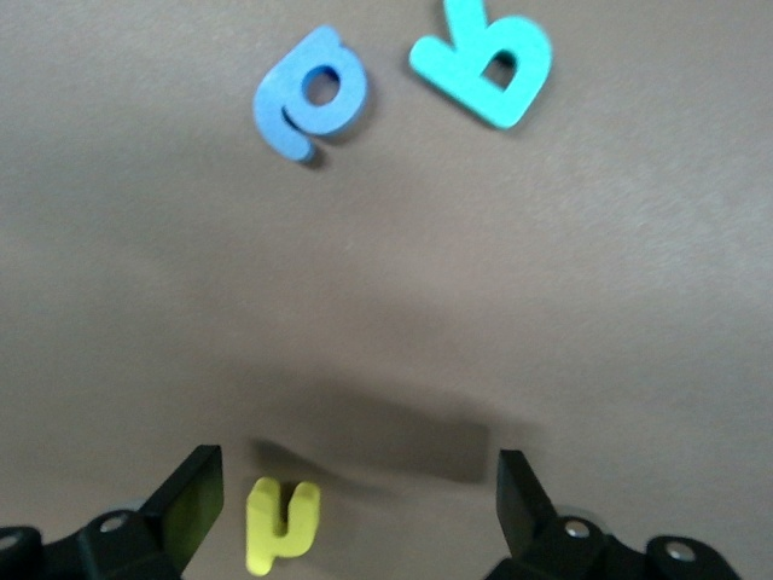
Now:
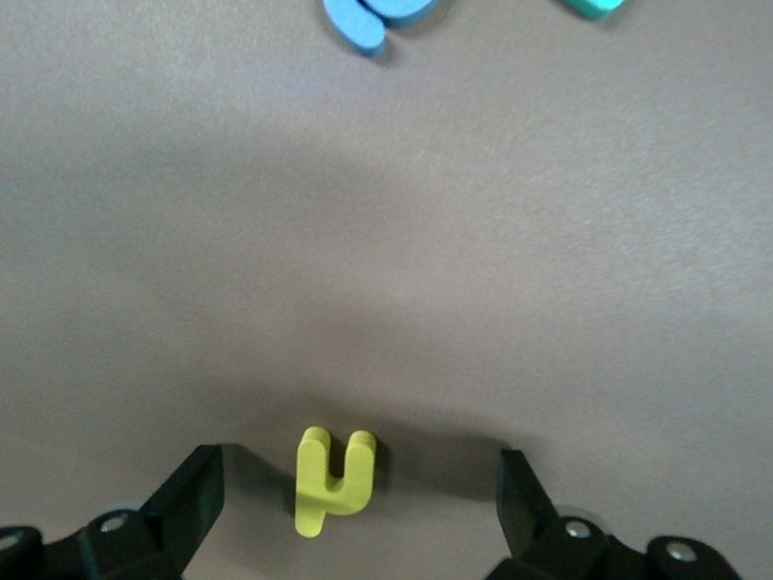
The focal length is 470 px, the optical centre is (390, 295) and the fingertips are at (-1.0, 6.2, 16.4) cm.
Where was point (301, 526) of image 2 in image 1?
[251, 566]
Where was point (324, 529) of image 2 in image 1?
[273, 569]
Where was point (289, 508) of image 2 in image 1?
[244, 547]
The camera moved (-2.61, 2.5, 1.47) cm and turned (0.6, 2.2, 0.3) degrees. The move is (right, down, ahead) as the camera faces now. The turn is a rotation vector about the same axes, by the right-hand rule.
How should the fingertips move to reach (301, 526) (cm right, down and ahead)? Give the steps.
In image 1: (251, 566)
Lens distortion: small
Corrected for the turn = (251, 566) rotated by (-0.6, -2.2, -0.3) degrees = (232, 577)
Disparity in x = 232 − 301 = -69 px
Pixels from centre = 232 − 390 = -158 px
Depth = (focal length × move right − pixels from centre × move ahead) ÷ disparity = (470 × (-2.61) − (-158) × 1.47) ÷ (-69) = (-1226.7 − (-232.26)) ÷ (-69) = -994.44 ÷ (-69) = 14.4 cm
Right of the camera = (x − centre x) × depth ÷ focal length = (301 − 390) × 14.4 ÷ 470 = -2.7 cm
Down from the camera = (y − centre y) × depth ÷ focal length = (526 − 295) × 14.4 ÷ 470 = 7.1 cm
Offset = (right, down, depth) − fingertips = (-2.7, 7.1, 14.4) − (-1.0, 6.2, 16.4) = (-1.7, 0.9, -2.0) cm
Between the fingers? yes
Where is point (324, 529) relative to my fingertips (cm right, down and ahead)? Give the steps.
In image 1: (273, 569)
Lens distortion: small
Corrected for the turn = (273, 569) rotated by (-0.6, -2.2, -0.3) degrees = (254, 579)
Disparity in x = 254 − 324 = -70 px
Pixels from centre = 254 − 390 = -136 px
Depth = (focal length × move right − pixels from centre × move ahead) ÷ disparity = (470 × (-2.61) − (-136) × 1.47) ÷ (-70) = (-1226.7 − (-199.92)) ÷ (-70) = -1026.78 ÷ (-70) = 14.7 cm
Right of the camera = (x − centre x) × depth ÷ focal length = (324 − 390) × 14.7 ÷ 470 = -2.1 cm
Down from the camera = (y − centre y) × depth ÷ focal length = (529 − 295) × 14.7 ÷ 470 = 7.3 cm
Offset = (right, down, depth) − fingertips = (-2.1, 7.3, 14.7) − (-1.0, 6.2, 16.4) = (-1.1, 1.1, -1.7) cm
Between the fingers? maybe
